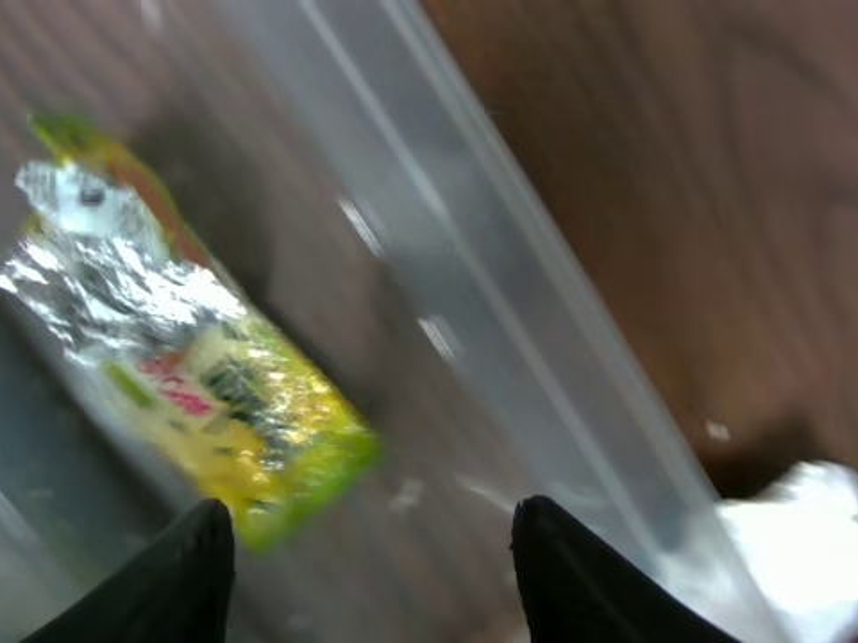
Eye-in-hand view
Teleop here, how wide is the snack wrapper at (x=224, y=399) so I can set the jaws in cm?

4.8 centimetres

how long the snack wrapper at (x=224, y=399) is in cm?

14.1 centimetres

